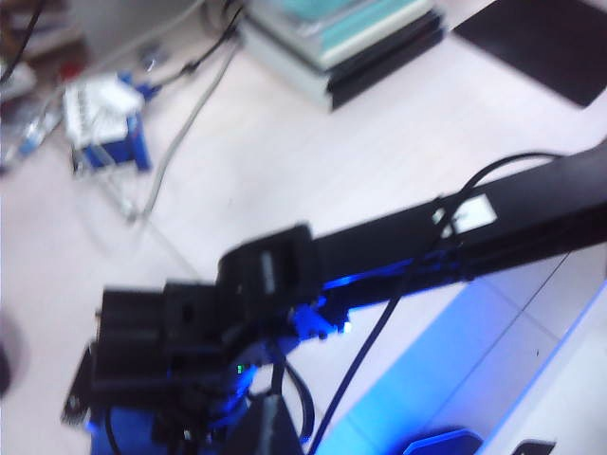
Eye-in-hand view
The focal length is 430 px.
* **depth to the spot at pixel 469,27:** 32.0in
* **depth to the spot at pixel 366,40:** 26.9in
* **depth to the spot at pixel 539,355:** 48.7in
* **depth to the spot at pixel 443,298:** 20.5in
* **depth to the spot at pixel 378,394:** 46.0in
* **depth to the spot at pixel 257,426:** 3.2in
